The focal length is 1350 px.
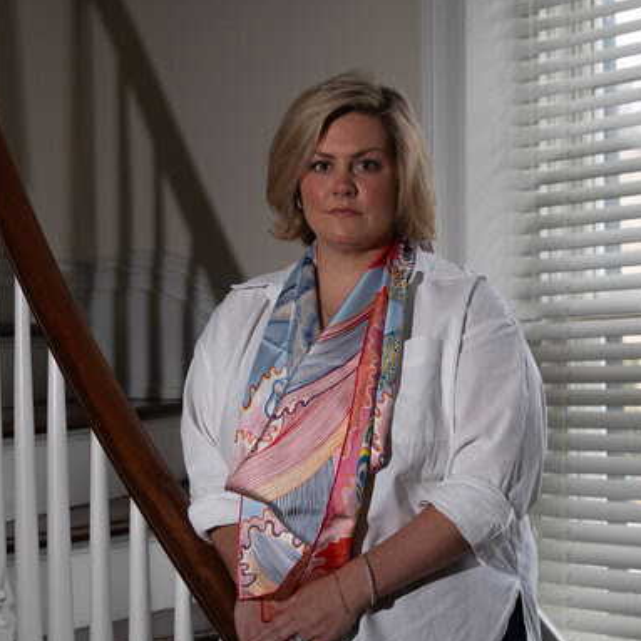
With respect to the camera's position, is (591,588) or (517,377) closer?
(517,377)

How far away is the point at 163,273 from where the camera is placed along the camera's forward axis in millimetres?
3701

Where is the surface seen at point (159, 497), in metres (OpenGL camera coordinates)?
(-0.21, -0.23, -1.77)

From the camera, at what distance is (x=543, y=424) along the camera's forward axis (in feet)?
5.97

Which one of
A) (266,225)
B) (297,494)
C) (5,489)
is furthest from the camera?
(266,225)

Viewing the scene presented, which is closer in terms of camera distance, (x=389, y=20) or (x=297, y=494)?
(x=297, y=494)

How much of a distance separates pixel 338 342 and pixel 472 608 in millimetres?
389

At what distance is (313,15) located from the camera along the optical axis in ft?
10.5

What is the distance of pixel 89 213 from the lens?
3.92 meters

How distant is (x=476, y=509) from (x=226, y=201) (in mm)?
1920

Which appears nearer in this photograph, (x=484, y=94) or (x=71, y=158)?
(x=484, y=94)

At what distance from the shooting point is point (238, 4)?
11.3 ft

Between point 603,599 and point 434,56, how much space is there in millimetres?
1172

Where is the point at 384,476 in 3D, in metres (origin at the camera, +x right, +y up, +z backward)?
(0.08, -0.20, -1.76)

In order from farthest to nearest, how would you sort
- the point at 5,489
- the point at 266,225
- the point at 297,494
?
the point at 266,225
the point at 5,489
the point at 297,494

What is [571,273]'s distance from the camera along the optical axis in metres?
2.83

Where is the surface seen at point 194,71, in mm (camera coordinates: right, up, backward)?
(-337, 668, -3606)

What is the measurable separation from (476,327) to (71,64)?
2468mm

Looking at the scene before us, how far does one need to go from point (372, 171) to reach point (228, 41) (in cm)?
170

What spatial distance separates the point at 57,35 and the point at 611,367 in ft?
6.72

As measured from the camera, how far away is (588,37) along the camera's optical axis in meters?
2.76

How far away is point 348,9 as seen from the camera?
310 centimetres

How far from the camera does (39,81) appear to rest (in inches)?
154
